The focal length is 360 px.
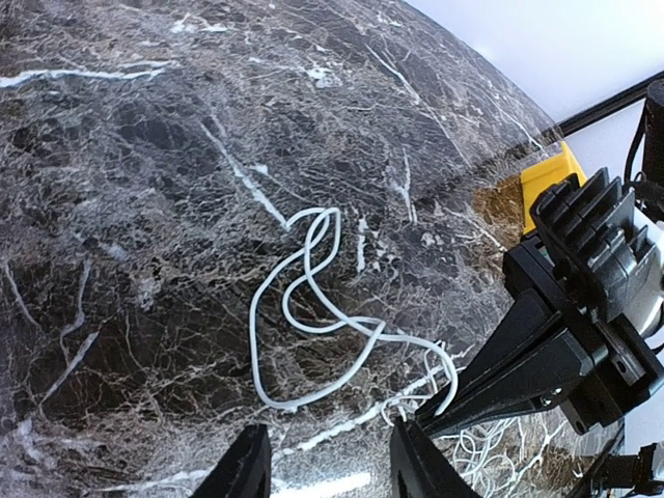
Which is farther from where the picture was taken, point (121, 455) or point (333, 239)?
point (333, 239)

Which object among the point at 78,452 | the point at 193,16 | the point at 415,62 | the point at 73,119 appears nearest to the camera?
the point at 78,452

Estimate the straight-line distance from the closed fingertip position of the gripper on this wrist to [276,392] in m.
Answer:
0.092

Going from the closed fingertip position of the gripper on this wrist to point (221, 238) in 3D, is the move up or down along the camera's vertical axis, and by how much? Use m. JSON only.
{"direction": "up", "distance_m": 0.061}

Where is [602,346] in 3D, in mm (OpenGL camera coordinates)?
(114, -39, -111)

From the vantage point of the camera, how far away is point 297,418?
17.9 centimetres

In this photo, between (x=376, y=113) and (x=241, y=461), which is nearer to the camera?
(x=241, y=461)

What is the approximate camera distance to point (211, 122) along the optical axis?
200 mm

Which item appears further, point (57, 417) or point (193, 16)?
point (193, 16)

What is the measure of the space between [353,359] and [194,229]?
0.119 meters

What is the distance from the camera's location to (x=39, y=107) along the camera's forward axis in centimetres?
14.3

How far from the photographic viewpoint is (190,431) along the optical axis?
14.8 cm

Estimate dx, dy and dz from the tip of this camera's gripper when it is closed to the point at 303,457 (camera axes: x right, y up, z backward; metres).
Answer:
(-0.013, -0.060, -0.082)

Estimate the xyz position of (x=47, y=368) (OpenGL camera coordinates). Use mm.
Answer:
(-124, -53, -120)

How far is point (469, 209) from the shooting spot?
326 millimetres

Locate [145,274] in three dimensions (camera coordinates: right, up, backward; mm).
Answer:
(-86, -12, -159)

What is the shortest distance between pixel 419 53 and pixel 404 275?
29.1cm

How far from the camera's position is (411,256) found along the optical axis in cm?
26.1

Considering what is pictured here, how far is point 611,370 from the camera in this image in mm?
117

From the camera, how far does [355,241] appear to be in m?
0.236

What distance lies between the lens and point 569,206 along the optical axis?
7.6 centimetres

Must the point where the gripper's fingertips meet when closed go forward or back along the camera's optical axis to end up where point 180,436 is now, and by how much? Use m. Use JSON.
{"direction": "forward", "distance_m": 0.053}

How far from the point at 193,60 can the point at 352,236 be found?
0.161m

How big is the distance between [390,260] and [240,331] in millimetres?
119

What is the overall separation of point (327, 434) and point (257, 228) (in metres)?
0.125

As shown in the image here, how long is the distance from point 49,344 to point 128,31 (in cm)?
19.8

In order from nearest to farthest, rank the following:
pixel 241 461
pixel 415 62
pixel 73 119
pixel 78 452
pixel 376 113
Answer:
pixel 241 461 → pixel 78 452 → pixel 73 119 → pixel 376 113 → pixel 415 62
